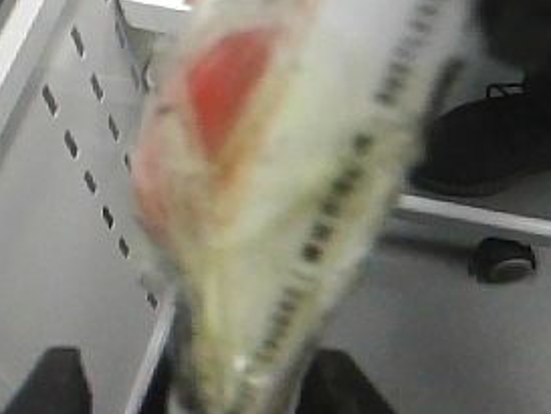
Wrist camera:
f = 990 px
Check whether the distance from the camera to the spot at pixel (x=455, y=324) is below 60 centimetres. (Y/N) N
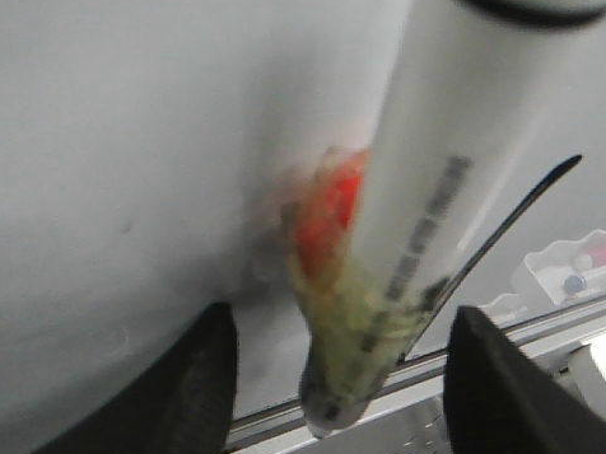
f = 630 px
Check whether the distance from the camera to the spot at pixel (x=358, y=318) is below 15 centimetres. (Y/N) Y
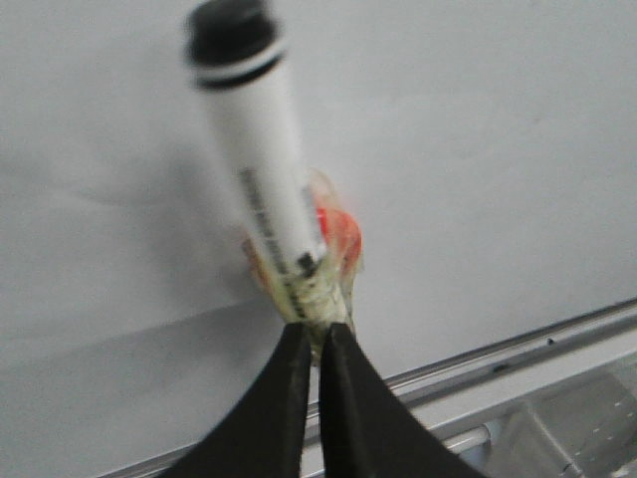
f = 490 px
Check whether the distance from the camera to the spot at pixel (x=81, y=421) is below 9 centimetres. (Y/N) N
